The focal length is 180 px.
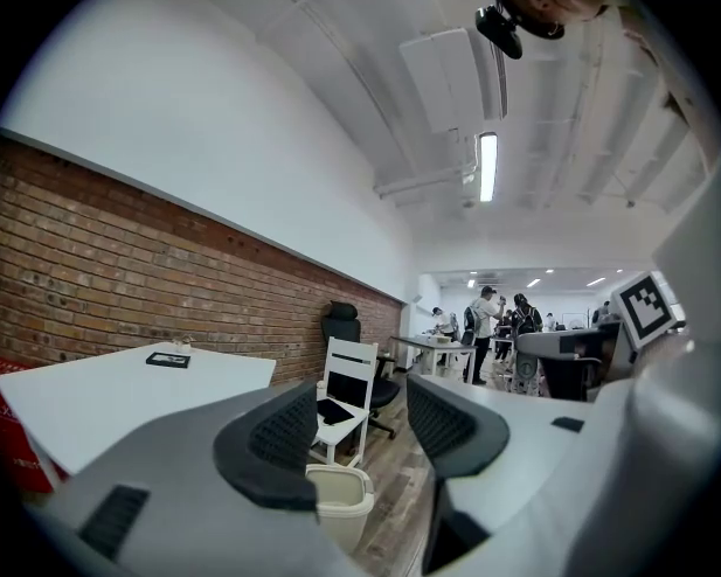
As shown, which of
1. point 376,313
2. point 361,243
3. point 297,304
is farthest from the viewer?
point 376,313

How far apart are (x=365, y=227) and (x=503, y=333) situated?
4.630 m

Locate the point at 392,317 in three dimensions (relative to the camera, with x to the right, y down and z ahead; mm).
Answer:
(559, 509, 3068)

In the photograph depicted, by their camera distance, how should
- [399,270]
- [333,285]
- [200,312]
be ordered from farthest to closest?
[399,270]
[333,285]
[200,312]

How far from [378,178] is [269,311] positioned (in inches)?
91.53

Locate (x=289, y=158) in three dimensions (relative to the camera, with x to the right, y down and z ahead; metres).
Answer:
(-0.521, -0.956, 1.066)

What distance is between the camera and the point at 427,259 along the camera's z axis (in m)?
3.513

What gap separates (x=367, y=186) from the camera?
6.759 ft

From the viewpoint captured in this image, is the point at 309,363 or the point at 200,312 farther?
the point at 309,363

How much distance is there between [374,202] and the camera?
7.295 ft

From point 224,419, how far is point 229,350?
1.155m

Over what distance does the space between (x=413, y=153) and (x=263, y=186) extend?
2084mm

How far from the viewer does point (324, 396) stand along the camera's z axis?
1015 mm

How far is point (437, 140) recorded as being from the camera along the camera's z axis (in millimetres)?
1737

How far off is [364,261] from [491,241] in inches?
108.59

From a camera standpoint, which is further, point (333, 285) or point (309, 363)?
point (333, 285)

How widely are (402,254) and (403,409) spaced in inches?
96.89

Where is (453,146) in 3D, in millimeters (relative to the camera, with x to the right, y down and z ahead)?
(1206, -1836, 1751)

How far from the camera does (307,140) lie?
119.4cm

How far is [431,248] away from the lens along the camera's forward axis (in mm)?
3508

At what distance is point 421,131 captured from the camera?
5.443ft

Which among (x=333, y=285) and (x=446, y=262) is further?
(x=446, y=262)

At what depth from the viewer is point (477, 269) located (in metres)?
2.998
